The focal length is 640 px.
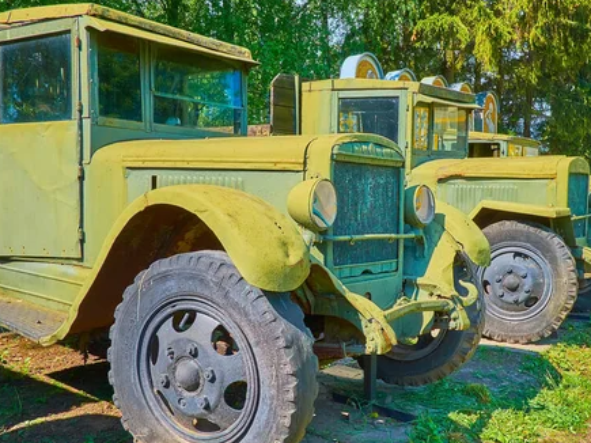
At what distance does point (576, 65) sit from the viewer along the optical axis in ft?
49.3

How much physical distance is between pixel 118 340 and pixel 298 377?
0.92 metres

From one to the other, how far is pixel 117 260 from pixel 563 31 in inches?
550

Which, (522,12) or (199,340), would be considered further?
(522,12)

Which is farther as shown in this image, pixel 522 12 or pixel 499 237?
pixel 522 12

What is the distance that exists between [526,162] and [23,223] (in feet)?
14.2

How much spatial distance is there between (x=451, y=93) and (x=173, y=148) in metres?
3.88

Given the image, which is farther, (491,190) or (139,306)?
(491,190)

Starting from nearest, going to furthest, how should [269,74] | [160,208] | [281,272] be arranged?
[281,272] < [160,208] < [269,74]

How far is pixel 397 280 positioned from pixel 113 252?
1.45 meters

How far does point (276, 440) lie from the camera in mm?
2359

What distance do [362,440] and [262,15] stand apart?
37.1 ft

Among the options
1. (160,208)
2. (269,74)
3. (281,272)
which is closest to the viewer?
(281,272)

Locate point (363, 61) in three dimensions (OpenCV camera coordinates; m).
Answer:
(0.74, -1.74, 7.02)

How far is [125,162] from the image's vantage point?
3546 millimetres

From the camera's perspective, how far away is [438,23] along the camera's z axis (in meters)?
15.1

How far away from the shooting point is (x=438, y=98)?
20.4 ft

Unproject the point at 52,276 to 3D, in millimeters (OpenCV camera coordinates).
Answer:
(-1481, 338, 4013)

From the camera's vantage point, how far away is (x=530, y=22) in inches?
570

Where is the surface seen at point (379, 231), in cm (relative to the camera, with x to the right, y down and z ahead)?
(43, 5, 327)

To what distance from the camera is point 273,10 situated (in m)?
13.3

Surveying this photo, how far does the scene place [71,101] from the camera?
3.78 metres

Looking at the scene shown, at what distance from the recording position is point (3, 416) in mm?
3683
